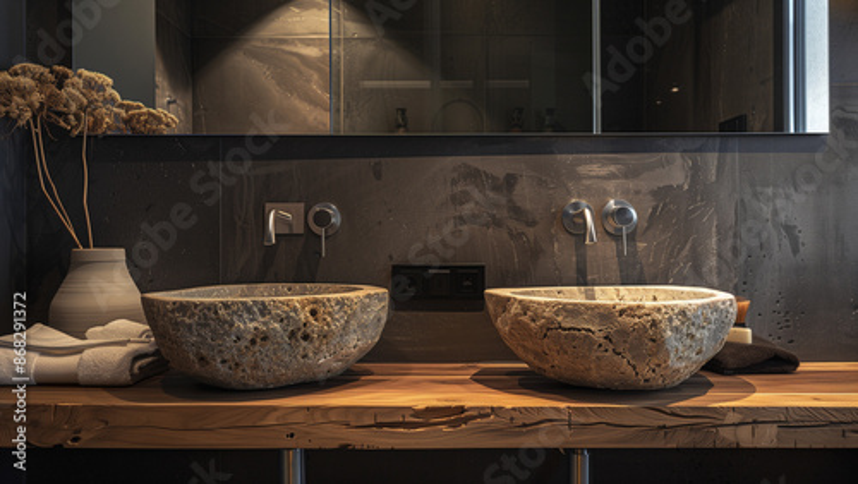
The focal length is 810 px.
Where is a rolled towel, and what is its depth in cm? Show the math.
Position in the image: (119, 364)
Endpoints: (78, 371), (163, 359)
Size in pixels = √((163 − 78)² + (371 − 359)²) = 86 px
Actual size ≈ 14.6 cm
Distance from the camera = focal length × actual size ÷ size in pixels = 810 × 14.6 ÷ 86 = 137.5 cm
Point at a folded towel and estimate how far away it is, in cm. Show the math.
Position in the image: (752, 359)
Endpoints: (704, 366), (797, 357)
Size in pixels = √((797 − 704)² + (366 − 357)²) = 93 px
Actual size ≈ 17.0 cm
Distance from the camera = focal length × actual size ÷ size in pixels = 810 × 17.0 ÷ 93 = 148.1 cm
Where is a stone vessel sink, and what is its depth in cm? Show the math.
Position in the image: (266, 330)
Endpoints: (155, 335), (383, 326)
Size in pixels = √((383 − 155)² + (335 − 326)²) = 228 px
Actual size ≈ 36.4 cm
Distance from the camera = focal length × actual size ÷ size in pixels = 810 × 36.4 ÷ 228 = 129.3 cm
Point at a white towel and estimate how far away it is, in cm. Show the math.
Position in the image: (119, 330)
Endpoints: (86, 332), (151, 330)
Size in pixels = √((151 − 86)² + (332 − 330)²) = 65 px
Actual size ≈ 12.0 cm
Distance from the camera = focal length × actual size ÷ size in pixels = 810 × 12.0 ÷ 65 = 149.5 cm
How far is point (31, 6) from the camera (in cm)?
170.0
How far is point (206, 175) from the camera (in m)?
1.70
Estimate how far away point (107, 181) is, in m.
1.71
